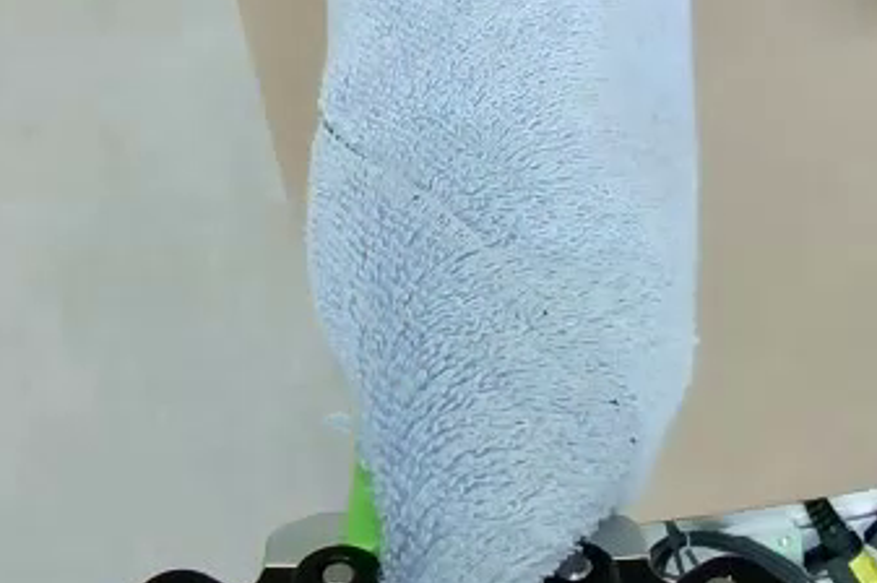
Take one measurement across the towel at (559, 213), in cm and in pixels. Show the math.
Real size: about 5.7 cm
Edge pixels: (308, 213), (696, 213)
Size in the image = 696 - 308 = 388 px
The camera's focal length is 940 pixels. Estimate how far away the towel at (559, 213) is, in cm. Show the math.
Distance = focal length * real size / size in the image = 940 * 5.7 / 388 = 13.8 cm
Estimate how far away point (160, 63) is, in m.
1.46
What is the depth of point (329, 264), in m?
0.13
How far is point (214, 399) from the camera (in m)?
1.64
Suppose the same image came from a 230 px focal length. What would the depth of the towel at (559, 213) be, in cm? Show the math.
Distance = focal length * real size / size in the image = 230 * 5.7 / 388 = 3.4 cm
